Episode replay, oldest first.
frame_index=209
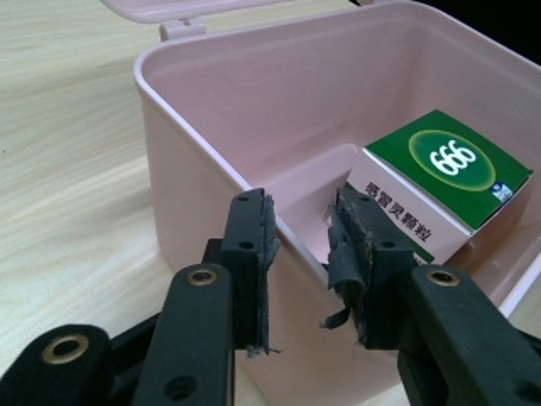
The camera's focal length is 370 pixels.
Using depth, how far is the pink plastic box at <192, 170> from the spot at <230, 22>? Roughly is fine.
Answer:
15 inches
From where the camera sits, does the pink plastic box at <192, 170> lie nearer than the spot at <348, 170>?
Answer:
yes
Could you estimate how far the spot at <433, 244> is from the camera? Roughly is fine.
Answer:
8 inches
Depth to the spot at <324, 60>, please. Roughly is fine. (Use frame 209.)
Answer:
9 inches
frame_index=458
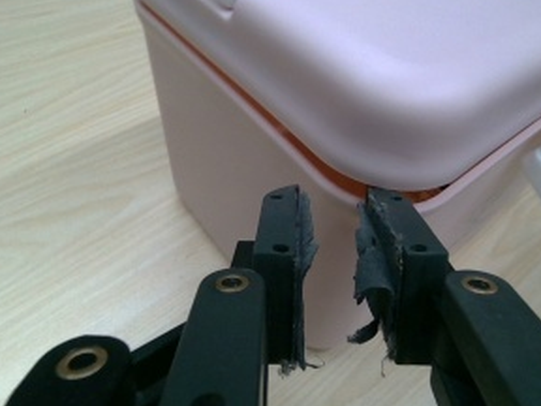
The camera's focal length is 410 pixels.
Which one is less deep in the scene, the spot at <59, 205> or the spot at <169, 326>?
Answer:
the spot at <169, 326>
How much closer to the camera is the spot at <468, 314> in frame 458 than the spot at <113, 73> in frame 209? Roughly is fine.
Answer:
11 inches
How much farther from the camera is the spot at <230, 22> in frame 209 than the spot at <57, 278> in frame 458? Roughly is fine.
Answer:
9 inches
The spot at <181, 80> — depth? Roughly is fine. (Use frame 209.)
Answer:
7 inches
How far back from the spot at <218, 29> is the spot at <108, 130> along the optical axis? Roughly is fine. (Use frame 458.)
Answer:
7 inches
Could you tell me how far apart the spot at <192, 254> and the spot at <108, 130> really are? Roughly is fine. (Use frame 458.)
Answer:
5 inches
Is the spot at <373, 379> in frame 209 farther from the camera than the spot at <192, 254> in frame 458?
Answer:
no
